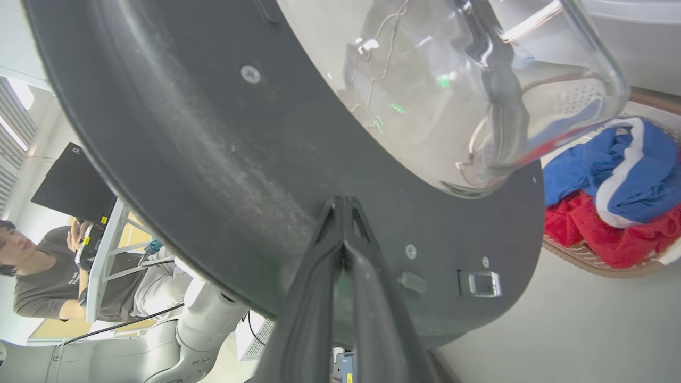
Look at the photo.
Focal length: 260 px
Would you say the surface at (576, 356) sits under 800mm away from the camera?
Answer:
yes
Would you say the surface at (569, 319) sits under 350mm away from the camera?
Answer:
no
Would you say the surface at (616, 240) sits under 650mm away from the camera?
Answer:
yes
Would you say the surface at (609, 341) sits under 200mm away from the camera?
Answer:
no
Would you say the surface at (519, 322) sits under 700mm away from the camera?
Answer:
yes
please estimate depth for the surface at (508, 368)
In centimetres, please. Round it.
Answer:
Looks like 51cm.
